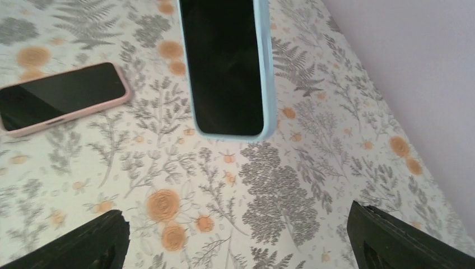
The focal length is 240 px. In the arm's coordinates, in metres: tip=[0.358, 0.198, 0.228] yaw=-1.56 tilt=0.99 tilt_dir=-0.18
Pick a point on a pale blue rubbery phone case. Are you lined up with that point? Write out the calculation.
Pale blue rubbery phone case: at (269, 115)
Going straight down, the gripper lands at: (195, 255)
Offset right in the image: about 0.020 m
Offset up in the image: about 0.063 m
Image right, in the arm's axes = (cos(yaw), sin(yaw)) = (cos(-1.56), sin(-1.56)) = (0.011, -1.000)
Image up, in the arm's axes = (-sin(yaw), cos(yaw)) = (1.000, 0.011)
Move = offset right * image right + offset up * image up = 0.020 * (0.011, -1.000) + 0.063 * (1.000, 0.011) = (0.063, -0.019) m
Goal = tip + move = (0.358, 0.198) + (0.063, -0.019) = (0.421, 0.179) m
Length of the move = sqrt(0.063^2 + (-0.019)^2) = 0.066 m
Lined up (within 0.02 m)? 0.066 >= 0.02, so no
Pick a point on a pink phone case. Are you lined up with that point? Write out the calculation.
Pink phone case: at (107, 105)
Going straight down, the gripper lands at: (195, 255)
Offset right in the image: about -0.138 m
Offset up in the image: about 0.182 m
Image right, in the arm's axes = (cos(yaw), sin(yaw)) = (cos(-1.56), sin(-1.56)) = (0.011, -1.000)
Image up, in the arm's axes = (-sin(yaw), cos(yaw)) = (1.000, 0.011)
Move = offset right * image right + offset up * image up = -0.138 * (0.011, -1.000) + 0.182 * (1.000, 0.011) = (0.180, 0.140) m
Goal = tip + move = (0.358, 0.198) + (0.180, 0.140) = (0.538, 0.338) m
Length of the move = sqrt(0.180^2 + 0.140^2) = 0.228 m
Lined up (within 0.02 m)? 0.228 >= 0.02, so no
